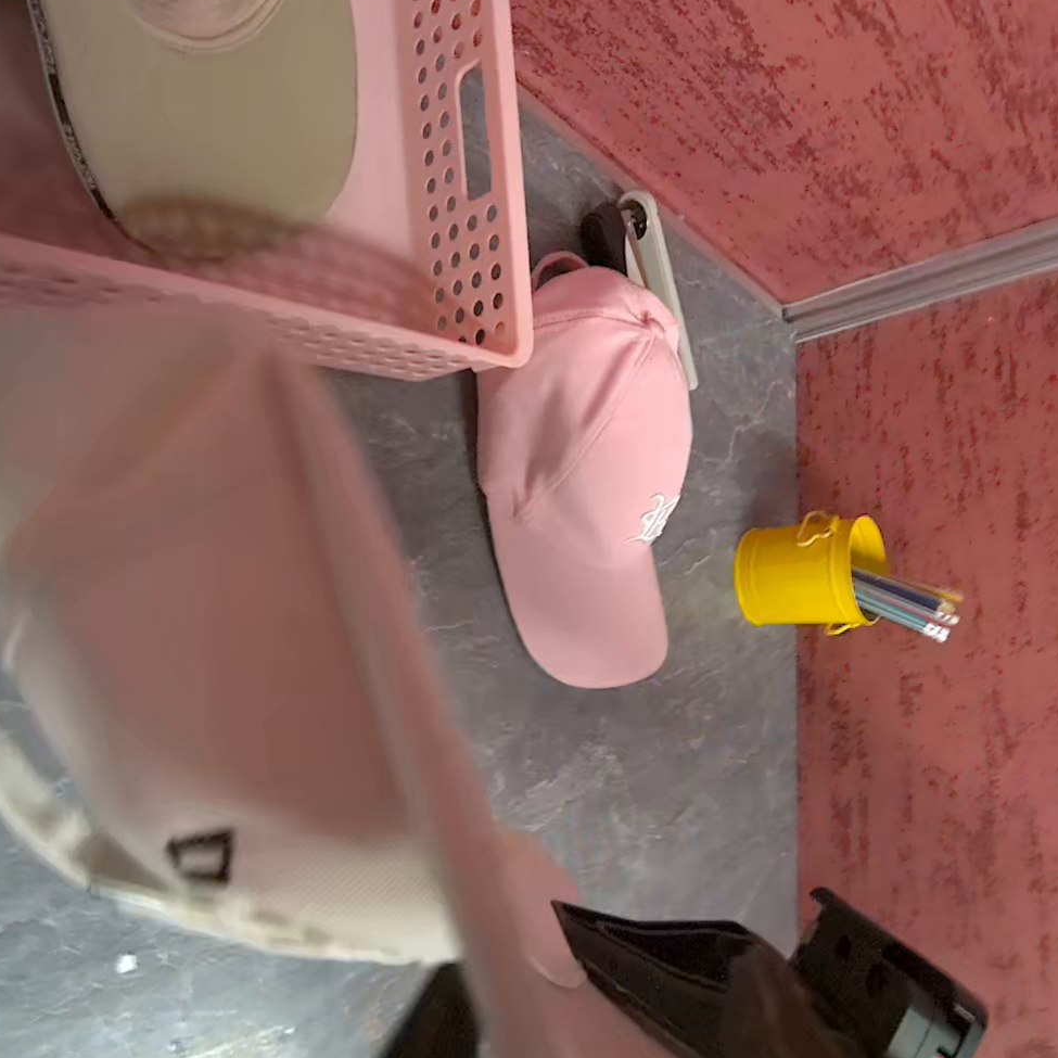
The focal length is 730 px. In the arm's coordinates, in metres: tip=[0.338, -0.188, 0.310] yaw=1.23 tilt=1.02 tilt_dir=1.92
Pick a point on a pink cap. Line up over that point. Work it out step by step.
Pink cap: pixel (584, 471)
Where the gripper would land: (1, 776)
Offset right in the picture ≈ 0.254 m
Offset up in the picture ≈ 0.146 m
Picture right, in the arm's axes = (cos(yaw), sin(yaw)) = (cos(1.23), sin(1.23)) = (0.334, 0.942)
Picture up, in the arm's axes = (-sin(yaw), cos(yaw)) = (-0.942, 0.334)
Move = offset right × picture right + offset up × picture up = 0.254 × (0.334, 0.942) + 0.146 × (-0.942, 0.334) = (-0.053, 0.288) m
New position = tip + move = (0.338, -0.188) + (-0.053, 0.288) = (0.285, 0.100) m
Length of the move = √((-0.053)² + 0.288²) = 0.293 m
Already lined up (within 0.02 m)? 0.293 ≥ 0.02, so no
